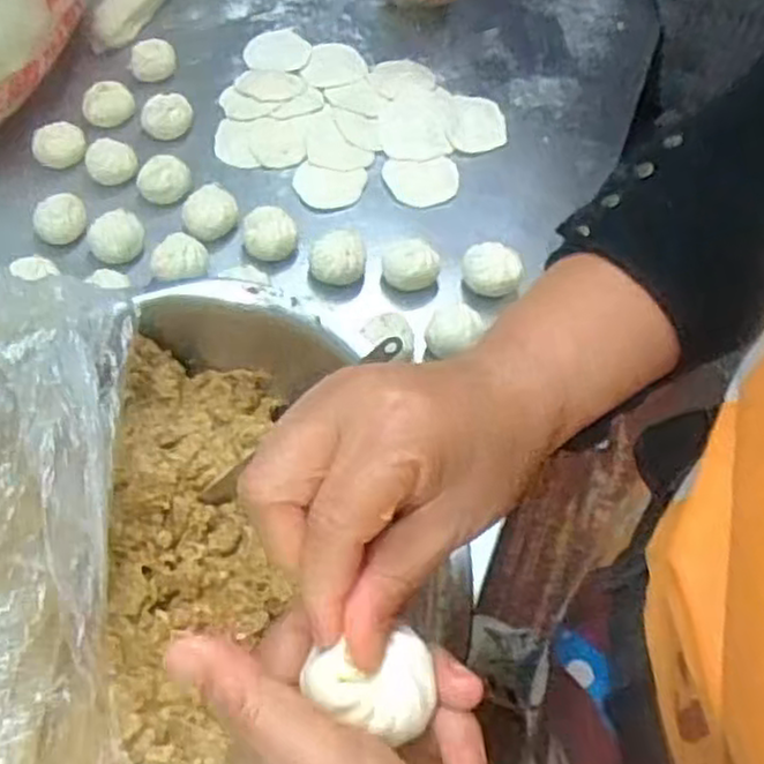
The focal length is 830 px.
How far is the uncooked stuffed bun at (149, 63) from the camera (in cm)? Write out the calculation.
Edge pixels: (129, 61), (177, 61)
Real size ≈ 4.4 cm
Size in pixels = 177 − 129 = 48 px
Distance = focal length × real size ÷ size in pixels = 830 × 4.4 ÷ 48 = 76.1 cm
